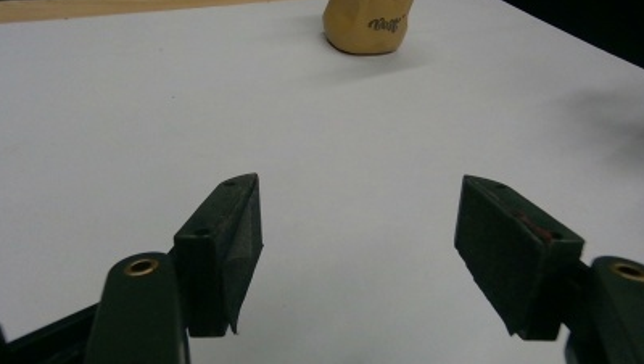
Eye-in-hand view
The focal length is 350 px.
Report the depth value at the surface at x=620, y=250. Approx. 22.6 centimeters.
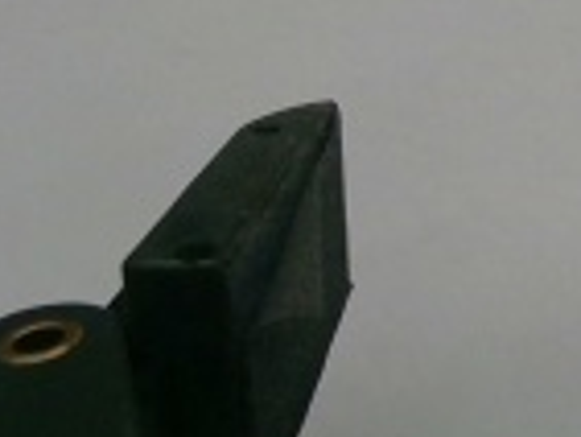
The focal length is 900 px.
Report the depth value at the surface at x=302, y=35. Approx. 23.6 centimeters.
